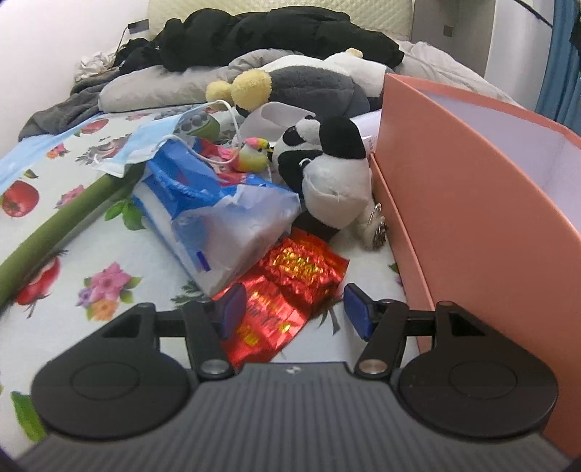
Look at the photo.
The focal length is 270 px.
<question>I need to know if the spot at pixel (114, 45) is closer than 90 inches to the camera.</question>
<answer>Yes.</answer>
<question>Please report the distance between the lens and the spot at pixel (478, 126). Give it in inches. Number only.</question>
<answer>9.2</answer>
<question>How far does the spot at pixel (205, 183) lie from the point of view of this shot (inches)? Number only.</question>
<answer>6.2</answer>
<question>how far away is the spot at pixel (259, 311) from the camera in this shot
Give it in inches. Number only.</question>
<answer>5.6</answer>
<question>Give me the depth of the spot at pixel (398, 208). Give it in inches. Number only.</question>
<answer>7.8</answer>
